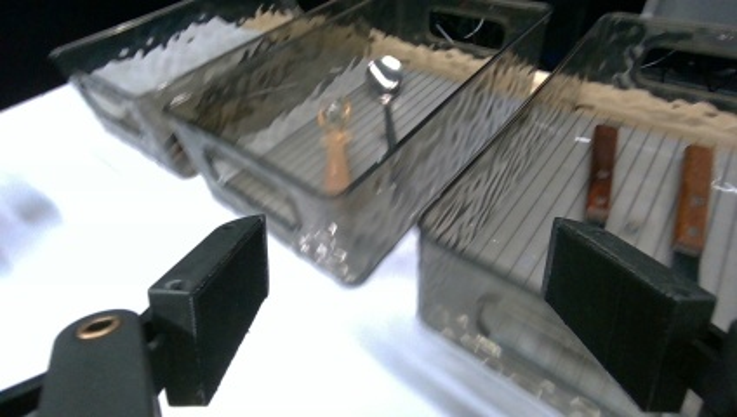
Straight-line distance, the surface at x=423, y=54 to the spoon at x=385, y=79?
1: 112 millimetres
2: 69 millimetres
2: 69 millimetres
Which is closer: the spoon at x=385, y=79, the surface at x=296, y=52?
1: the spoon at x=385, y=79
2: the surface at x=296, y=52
2: the surface at x=296, y=52
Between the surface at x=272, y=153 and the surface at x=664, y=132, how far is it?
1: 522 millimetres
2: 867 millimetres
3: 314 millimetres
3: 314 millimetres
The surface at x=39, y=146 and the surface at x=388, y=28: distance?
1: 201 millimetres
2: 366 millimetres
2: 366 millimetres
